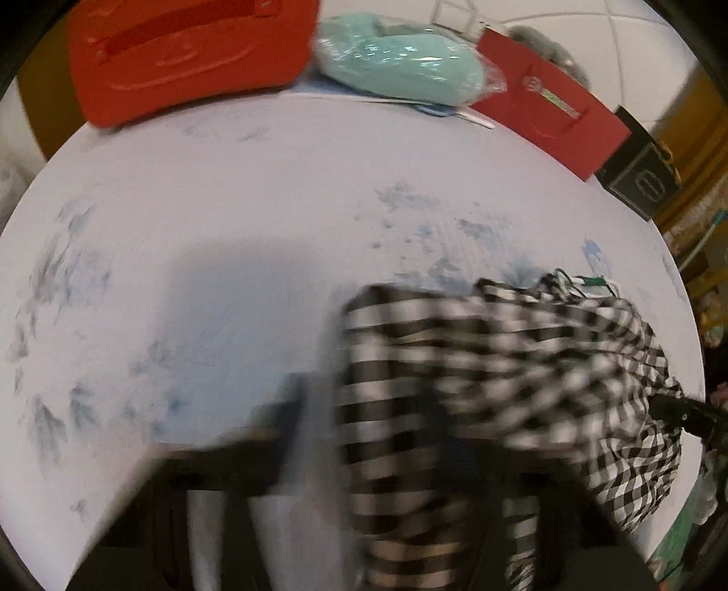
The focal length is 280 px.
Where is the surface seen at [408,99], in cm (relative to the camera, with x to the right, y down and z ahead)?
(5.3, -24.2, 25.8)

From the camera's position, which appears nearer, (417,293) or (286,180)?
(417,293)

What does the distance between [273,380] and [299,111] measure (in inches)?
9.53

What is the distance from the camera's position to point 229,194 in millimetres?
163

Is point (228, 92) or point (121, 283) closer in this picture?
point (121, 283)

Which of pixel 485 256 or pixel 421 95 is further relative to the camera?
pixel 421 95

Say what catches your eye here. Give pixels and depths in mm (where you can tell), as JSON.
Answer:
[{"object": "flat red paper bag", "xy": [551, 118], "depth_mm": 281}, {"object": "dark box", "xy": [642, 182]}, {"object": "red moulded plastic case", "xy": [182, 55]}, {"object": "garment", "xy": [501, 364], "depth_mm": 136}]

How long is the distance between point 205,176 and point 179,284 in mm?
92

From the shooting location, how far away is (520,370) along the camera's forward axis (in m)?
0.14

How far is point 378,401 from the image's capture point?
0.12m

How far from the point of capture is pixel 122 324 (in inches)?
4.61

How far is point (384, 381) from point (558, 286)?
0.15 meters

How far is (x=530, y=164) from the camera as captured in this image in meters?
0.25

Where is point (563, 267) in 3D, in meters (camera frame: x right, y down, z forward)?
(0.168, -0.035, 0.190)

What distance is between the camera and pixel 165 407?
106 millimetres

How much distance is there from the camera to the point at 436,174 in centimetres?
20.3

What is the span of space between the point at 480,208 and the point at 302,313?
15.7 centimetres

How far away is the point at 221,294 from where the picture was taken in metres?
0.13
